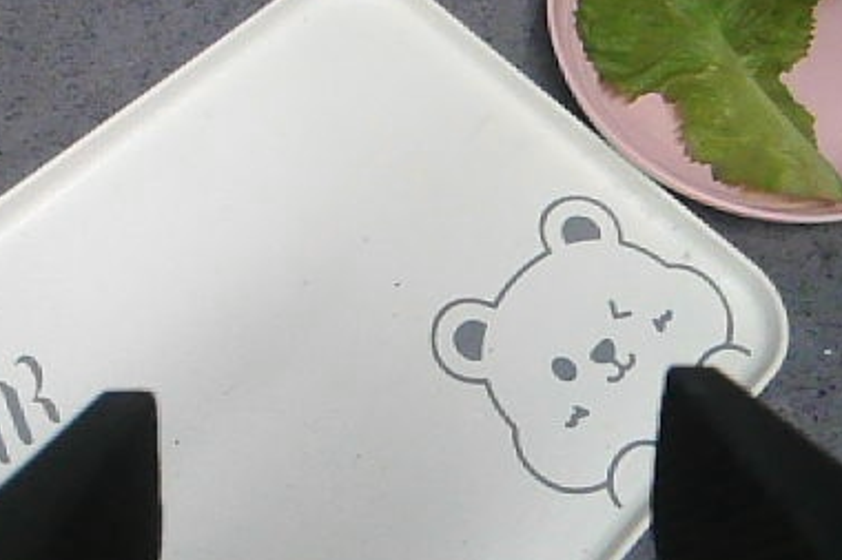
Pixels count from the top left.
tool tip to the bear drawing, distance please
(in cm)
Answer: 33.0 cm
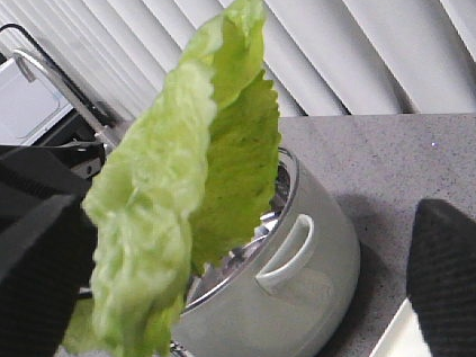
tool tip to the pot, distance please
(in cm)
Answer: 40.4 cm
